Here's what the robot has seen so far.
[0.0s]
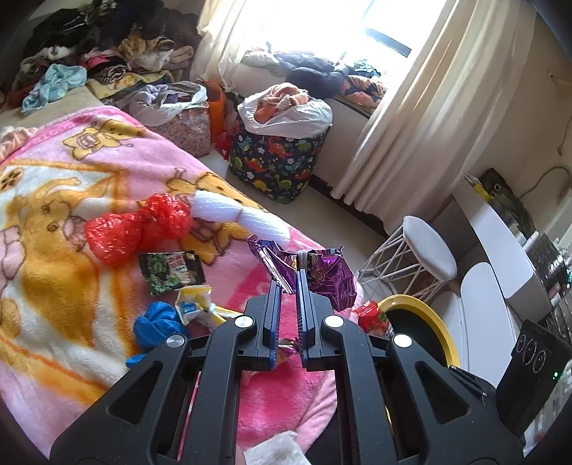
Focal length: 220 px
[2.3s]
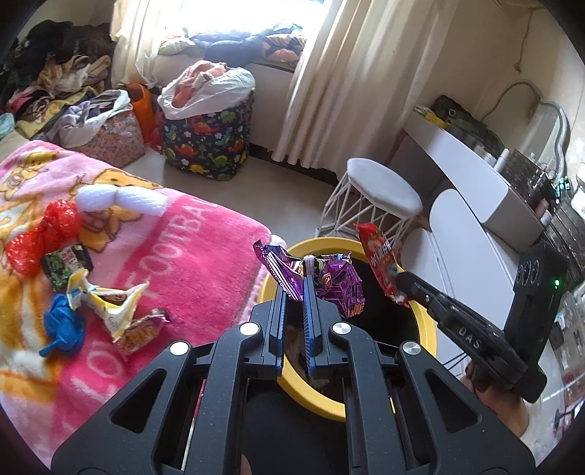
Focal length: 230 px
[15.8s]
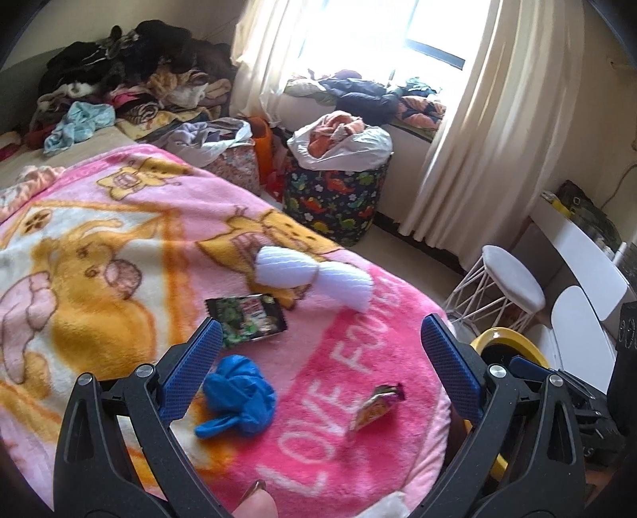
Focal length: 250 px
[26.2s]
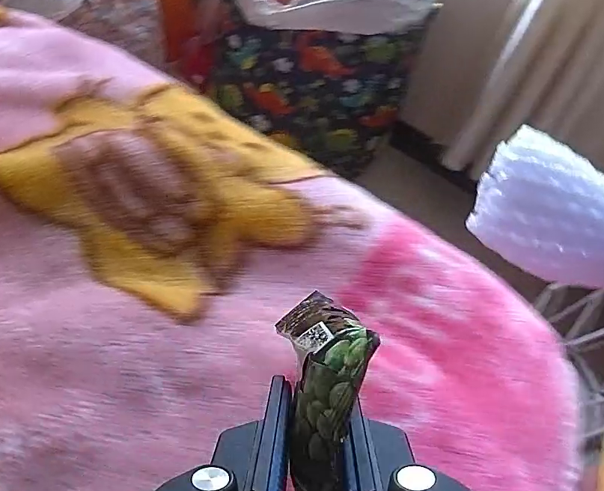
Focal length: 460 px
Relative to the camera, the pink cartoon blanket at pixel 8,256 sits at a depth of 183 millimeters.
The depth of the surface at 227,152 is 277 millimeters.
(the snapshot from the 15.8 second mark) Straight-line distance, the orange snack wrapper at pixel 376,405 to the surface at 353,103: 1473 millimeters.
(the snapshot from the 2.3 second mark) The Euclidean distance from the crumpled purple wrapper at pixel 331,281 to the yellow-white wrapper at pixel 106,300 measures 238 millimeters.
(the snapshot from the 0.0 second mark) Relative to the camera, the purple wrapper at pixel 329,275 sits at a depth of 137 millimeters.
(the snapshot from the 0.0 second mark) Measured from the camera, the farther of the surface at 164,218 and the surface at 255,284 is the surface at 255,284.
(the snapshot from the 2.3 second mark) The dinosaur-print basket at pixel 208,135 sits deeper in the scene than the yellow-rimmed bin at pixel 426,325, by 698 millimeters.
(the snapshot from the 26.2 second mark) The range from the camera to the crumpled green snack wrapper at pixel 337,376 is 93 millimeters.
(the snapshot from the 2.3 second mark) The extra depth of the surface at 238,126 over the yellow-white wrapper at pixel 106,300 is 881 millimeters.
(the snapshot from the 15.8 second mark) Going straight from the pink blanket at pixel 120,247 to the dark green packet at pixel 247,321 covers 211 millimeters.
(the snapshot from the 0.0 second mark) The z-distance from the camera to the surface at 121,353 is 148 millimeters.
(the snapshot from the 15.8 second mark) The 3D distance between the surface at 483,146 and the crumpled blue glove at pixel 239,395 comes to 1378 millimeters.
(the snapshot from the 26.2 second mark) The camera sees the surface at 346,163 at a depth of 1201 millimeters.
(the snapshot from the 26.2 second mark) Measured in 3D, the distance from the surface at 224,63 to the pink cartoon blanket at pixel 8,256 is 1066 millimeters.
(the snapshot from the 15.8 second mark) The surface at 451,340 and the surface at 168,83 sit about 1666 millimeters from each other.
